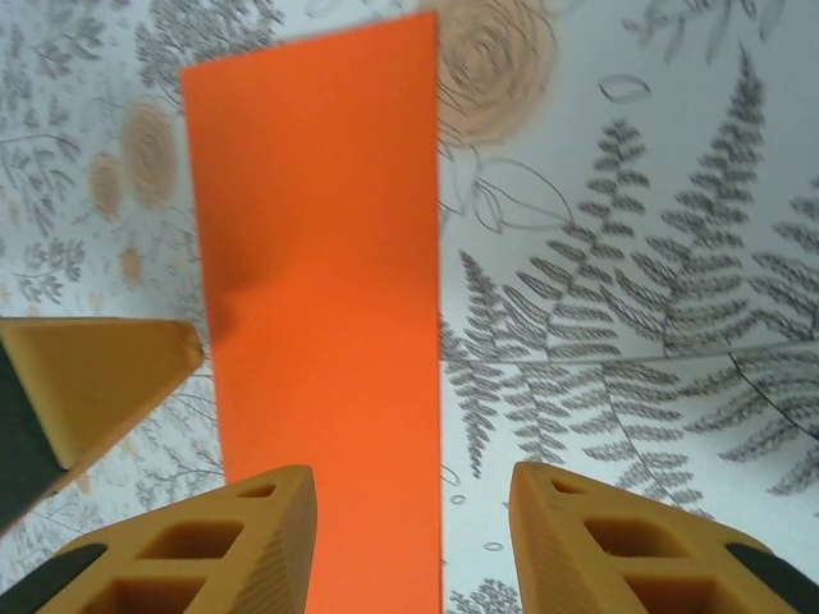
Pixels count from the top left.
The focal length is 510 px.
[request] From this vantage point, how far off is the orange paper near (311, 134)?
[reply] ~144 mm.
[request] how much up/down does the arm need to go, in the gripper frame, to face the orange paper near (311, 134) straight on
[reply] 52 mm up.
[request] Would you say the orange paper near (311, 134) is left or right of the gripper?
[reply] Left.
